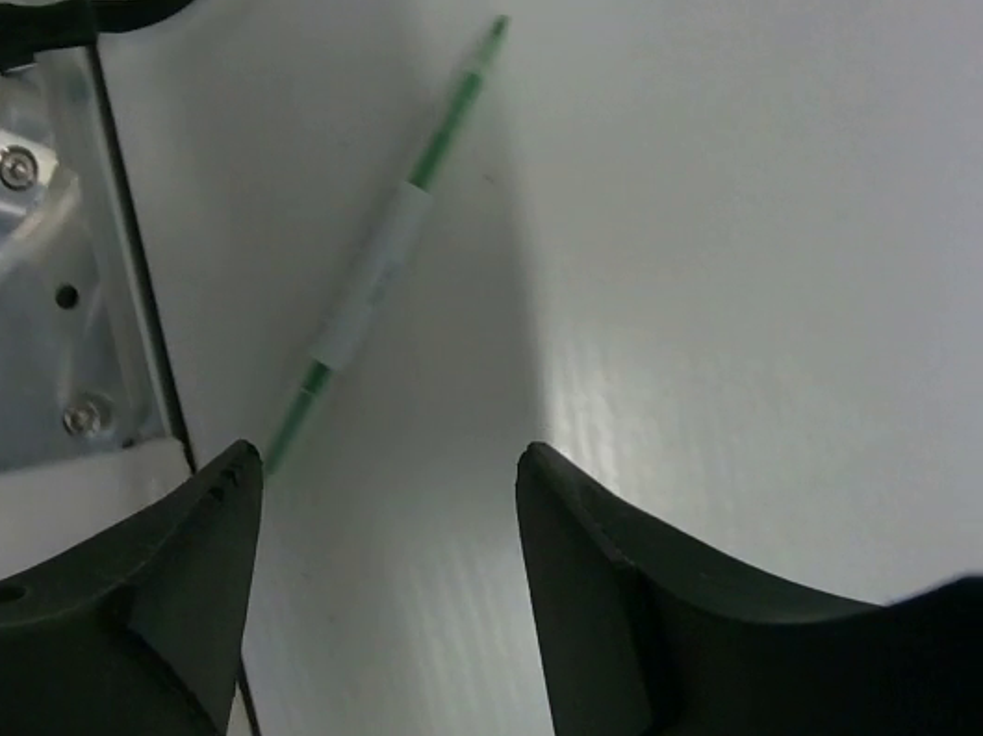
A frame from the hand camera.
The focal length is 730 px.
Q1. I need the approach-axis distance from the fingertips to the green pen @ (371, 277). Answer in metres. Tell me briefly.
A1. 0.054m forward.

Q2. How far apart sideways are the gripper tips and the green pen @ (371, 277), and in what direction? Answer in metres. Tell me briefly.
A2. 0.004m to the left, more or less.

